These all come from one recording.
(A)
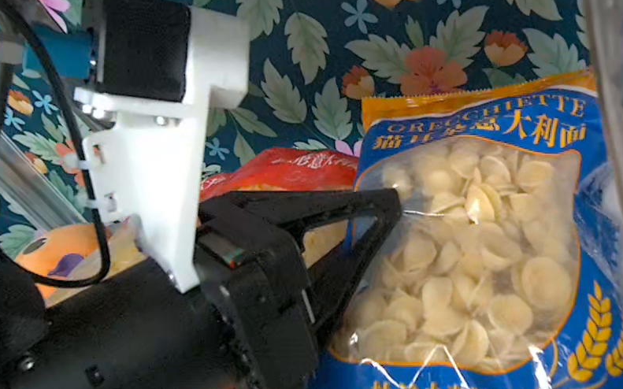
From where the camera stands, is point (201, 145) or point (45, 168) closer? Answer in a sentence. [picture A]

Weighing point (201, 145) against point (45, 168) for camera distance, the nearer is point (201, 145).

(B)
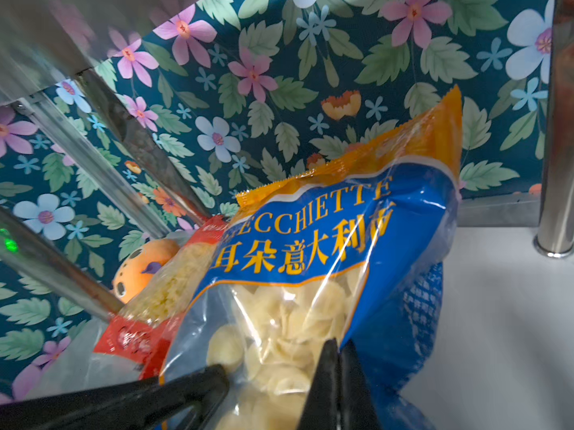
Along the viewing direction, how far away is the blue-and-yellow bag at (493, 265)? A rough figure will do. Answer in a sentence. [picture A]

Looking through the camera, the blue-and-yellow bag at (493, 265) is about 234 mm away.

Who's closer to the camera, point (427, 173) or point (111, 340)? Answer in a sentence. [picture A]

In the depth comparison of point (427, 173) and point (111, 340), the closer one is point (111, 340).

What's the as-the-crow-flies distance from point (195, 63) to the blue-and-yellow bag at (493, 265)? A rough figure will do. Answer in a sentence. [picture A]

A straight line from point (195, 63) to the blue-and-yellow bag at (493, 265) would be 146 mm long.

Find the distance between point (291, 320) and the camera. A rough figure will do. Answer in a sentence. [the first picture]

Seen from the camera, point (291, 320) lies at a depth of 205 mm.

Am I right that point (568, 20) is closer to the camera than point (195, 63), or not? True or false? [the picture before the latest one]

false

